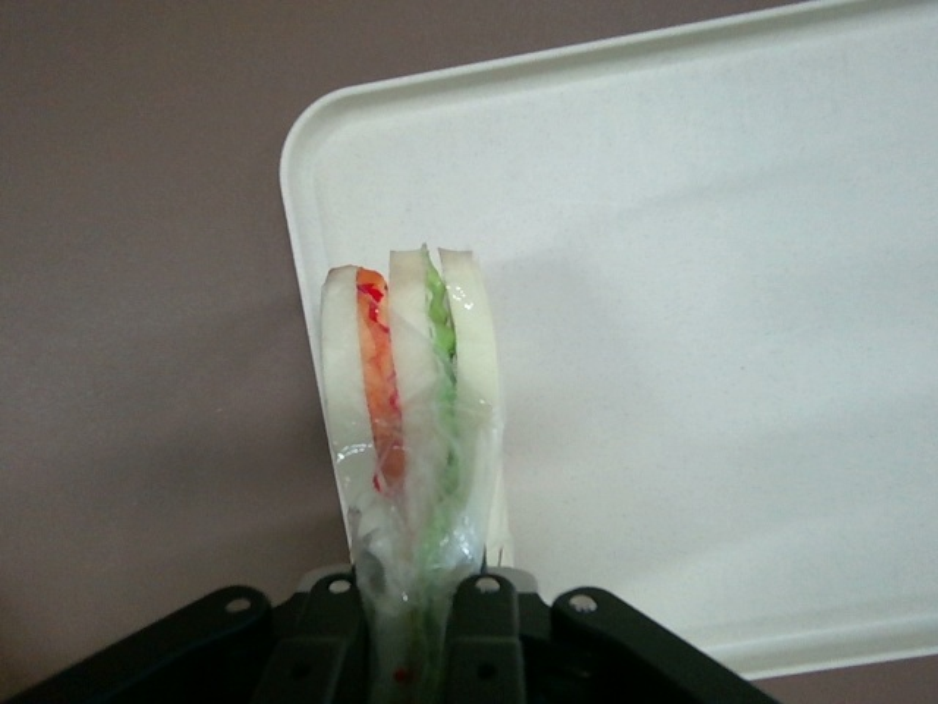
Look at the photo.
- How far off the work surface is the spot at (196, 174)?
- Approx. 0.0cm.
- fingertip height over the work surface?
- Approx. 8.4cm.
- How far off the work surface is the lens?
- Approx. 24.3cm.
